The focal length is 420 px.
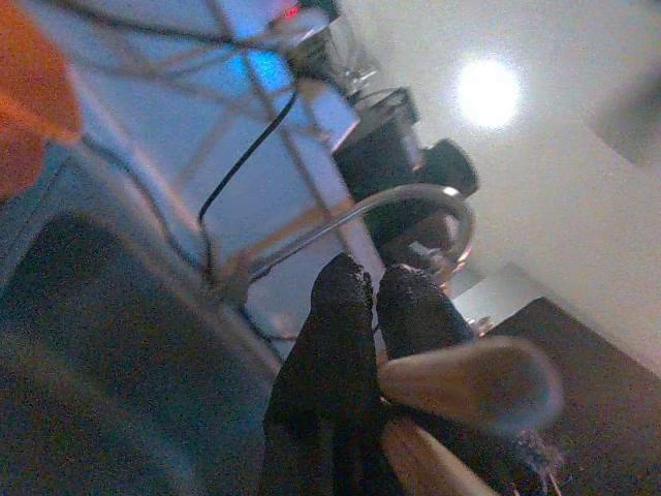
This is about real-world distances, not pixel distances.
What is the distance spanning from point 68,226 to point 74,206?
19 millimetres

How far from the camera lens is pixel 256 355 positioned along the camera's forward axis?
57.8cm

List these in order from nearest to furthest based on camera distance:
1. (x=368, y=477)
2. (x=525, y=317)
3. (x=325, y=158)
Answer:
1. (x=368, y=477)
2. (x=325, y=158)
3. (x=525, y=317)

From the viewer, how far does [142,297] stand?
1.498 ft

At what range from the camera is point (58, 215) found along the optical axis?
324 mm

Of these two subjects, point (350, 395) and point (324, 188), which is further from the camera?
point (324, 188)

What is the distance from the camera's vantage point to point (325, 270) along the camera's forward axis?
93 millimetres

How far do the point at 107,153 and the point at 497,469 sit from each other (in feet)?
1.615

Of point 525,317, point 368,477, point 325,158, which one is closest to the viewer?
point 368,477

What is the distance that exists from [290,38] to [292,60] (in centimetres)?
2.2

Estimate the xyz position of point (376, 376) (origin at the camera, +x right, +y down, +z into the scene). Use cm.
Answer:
(0.7, 2.0, 6.6)

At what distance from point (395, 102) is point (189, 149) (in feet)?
1.273

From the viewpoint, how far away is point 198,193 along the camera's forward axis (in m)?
0.510

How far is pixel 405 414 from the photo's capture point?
6.2 centimetres

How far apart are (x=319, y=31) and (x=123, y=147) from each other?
25.7 centimetres

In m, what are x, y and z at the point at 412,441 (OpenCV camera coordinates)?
(0.012, 0.028, 0.060)

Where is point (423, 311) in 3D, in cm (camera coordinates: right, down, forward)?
(1.6, 1.1, 7.3)

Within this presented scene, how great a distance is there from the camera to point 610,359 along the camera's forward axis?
0.560 metres

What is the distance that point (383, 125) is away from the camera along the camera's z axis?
0.666m

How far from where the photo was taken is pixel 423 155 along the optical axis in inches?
27.94

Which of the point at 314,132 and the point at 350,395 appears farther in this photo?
the point at 314,132

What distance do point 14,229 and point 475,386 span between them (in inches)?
11.86

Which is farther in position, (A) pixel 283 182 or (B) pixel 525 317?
(B) pixel 525 317
